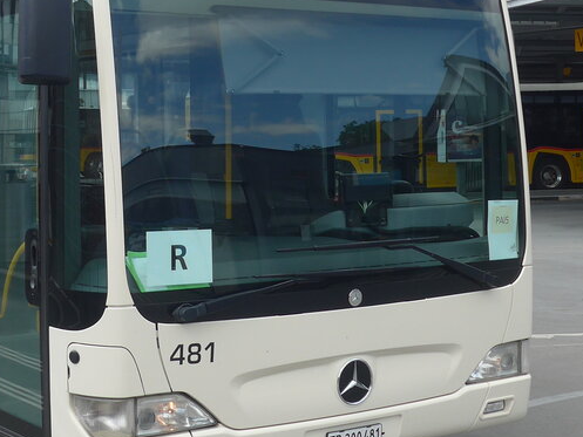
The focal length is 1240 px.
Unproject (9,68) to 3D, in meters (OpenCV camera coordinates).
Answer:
(-1.29, -0.69, 5.58)

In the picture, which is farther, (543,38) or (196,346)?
(543,38)

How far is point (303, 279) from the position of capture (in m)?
5.55

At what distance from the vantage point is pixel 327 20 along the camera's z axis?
579 cm

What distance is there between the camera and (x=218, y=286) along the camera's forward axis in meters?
5.31

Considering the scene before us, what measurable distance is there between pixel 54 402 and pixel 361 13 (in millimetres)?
2300

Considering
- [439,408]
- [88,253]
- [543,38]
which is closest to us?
[88,253]

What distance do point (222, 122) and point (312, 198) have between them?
1.85ft

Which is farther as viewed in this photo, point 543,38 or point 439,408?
point 543,38

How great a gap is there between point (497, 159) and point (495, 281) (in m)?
0.61

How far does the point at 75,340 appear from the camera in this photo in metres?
5.15

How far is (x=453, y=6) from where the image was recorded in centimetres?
630

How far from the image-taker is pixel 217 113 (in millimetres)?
5339

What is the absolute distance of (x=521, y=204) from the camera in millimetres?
6493

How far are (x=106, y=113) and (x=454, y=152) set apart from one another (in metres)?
1.92

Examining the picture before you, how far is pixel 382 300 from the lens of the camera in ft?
19.2

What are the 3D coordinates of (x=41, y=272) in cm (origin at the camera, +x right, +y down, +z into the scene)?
(-107, 23, 528)

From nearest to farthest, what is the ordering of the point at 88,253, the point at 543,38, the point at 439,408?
1. the point at 88,253
2. the point at 439,408
3. the point at 543,38

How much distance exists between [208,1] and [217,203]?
89 cm

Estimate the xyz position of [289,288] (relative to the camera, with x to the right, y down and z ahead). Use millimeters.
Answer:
(-13, 306, 5505)

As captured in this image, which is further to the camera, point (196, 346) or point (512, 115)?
point (512, 115)

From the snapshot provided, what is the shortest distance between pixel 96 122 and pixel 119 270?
615mm

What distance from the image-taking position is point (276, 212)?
18.0 ft
